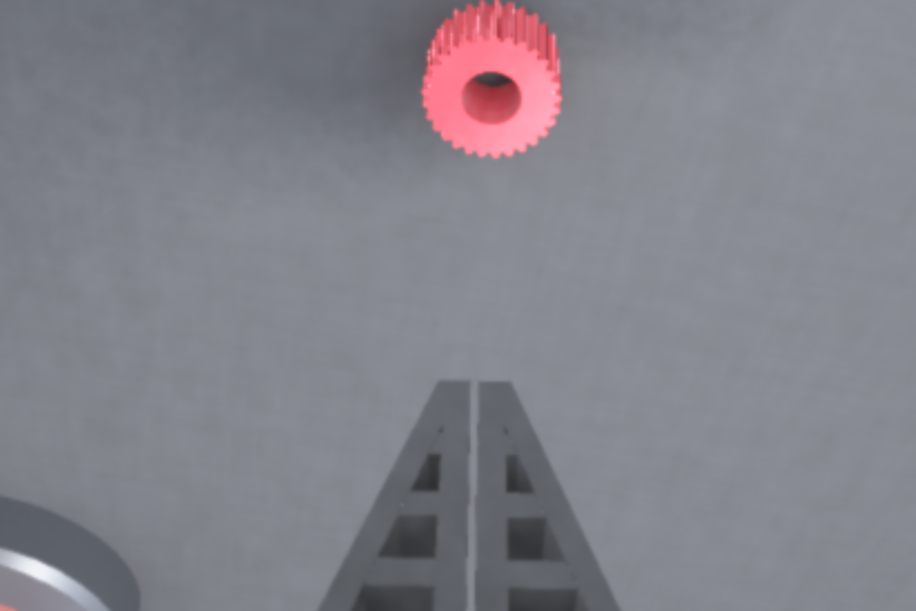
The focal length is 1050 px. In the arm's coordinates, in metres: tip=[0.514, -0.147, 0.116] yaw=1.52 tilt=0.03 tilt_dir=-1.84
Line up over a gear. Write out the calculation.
Gear: at (493, 105)
Where the gripper would land: (495, 47)
Gap right in the picture ≈ -0.001 m
Gap up in the picture ≈ -0.009 m
Picture right, in the arm's axes = (cos(yaw), sin(yaw)) = (cos(1.52), sin(1.52)) = (0.051, 0.999)
Picture up, in the arm's axes = (-sin(yaw), cos(yaw)) = (-0.999, 0.051)
Move = gap right × picture right + gap up × picture up = -0.001 × (0.051, 0.999) + (-0.009) × (-0.999, 0.051) = (0.009, -0.001) m
Goal = tip + move = (0.514, -0.147) + (0.009, -0.001) = (0.523, -0.148) m
Length of the move = √(0.009² + (-0.001)²) = 0.009 m
Lined up to begin with (within 0.02 m)? 0.009 < 0.02, so yes
